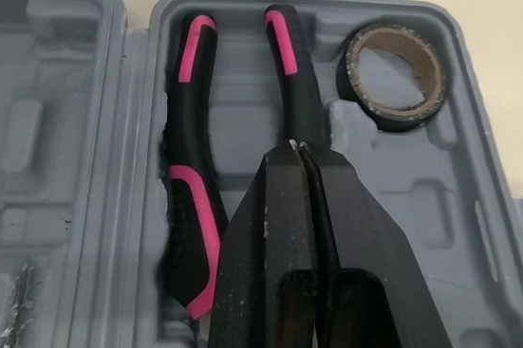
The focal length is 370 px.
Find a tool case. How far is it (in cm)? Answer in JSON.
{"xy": [67, 234], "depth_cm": 11.0}
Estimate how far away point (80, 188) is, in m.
0.107
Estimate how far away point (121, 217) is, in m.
0.108
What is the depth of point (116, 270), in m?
0.102
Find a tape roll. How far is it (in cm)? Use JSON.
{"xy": [399, 40], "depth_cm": 14.8}
